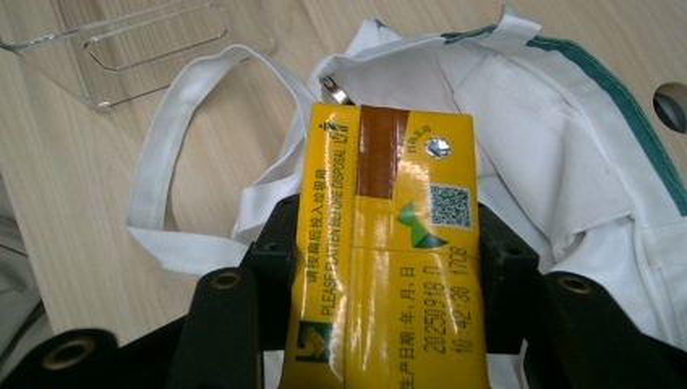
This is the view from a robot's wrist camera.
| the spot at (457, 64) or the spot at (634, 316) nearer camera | spot at (634, 316) |
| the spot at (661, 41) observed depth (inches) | 13 |
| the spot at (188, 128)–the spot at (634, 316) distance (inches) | 13 |
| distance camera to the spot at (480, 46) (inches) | 10 |
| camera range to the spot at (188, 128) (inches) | 11 |
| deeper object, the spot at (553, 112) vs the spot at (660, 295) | spot at (553, 112) |
